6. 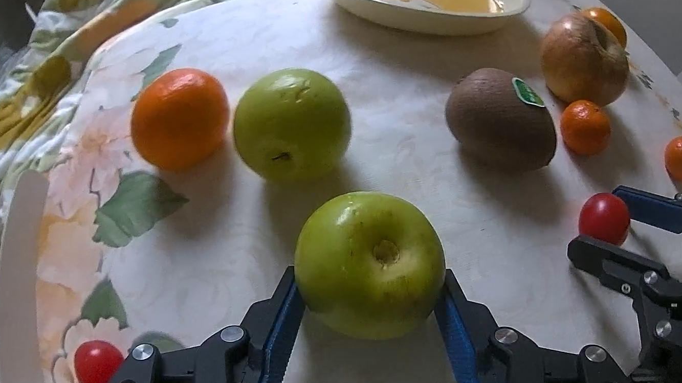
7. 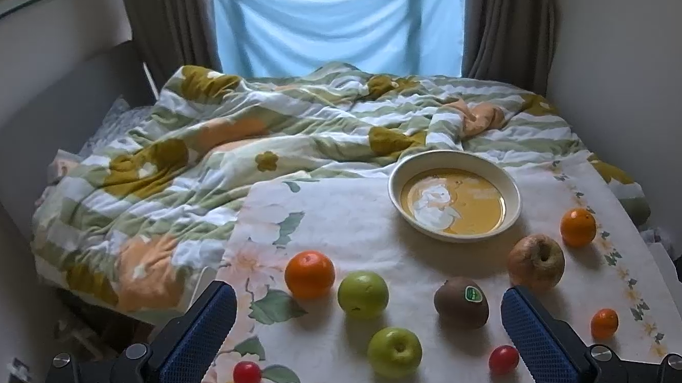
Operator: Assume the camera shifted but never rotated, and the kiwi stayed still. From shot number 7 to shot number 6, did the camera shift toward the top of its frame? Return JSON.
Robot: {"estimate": "no"}
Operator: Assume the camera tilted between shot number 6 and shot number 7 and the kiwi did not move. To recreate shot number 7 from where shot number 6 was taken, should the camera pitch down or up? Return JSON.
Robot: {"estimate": "up"}
